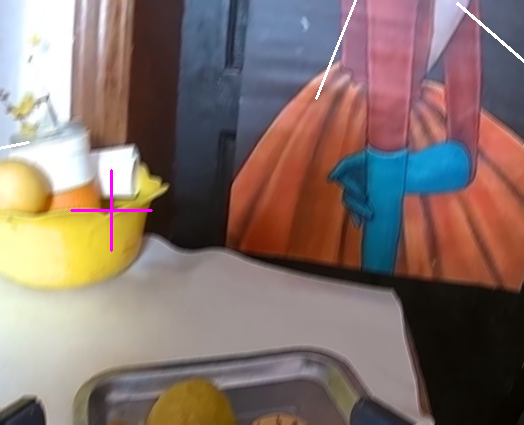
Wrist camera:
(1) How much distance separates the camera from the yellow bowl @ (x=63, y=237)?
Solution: 401 mm.
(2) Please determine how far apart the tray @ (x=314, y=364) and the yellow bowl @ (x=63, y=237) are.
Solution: 243 mm.
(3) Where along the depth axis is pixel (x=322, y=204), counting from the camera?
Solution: 814 mm.
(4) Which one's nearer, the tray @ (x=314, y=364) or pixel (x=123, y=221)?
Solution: The tray @ (x=314, y=364).
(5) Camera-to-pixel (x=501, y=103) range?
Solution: 756 mm.
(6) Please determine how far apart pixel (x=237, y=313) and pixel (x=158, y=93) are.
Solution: 367 mm.
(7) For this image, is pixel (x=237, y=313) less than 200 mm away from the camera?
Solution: No.
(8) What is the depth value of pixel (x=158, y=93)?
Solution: 670 mm.
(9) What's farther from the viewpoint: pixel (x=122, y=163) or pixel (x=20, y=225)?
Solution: Pixel (x=122, y=163).
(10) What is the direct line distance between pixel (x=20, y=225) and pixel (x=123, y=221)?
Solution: 97 mm.
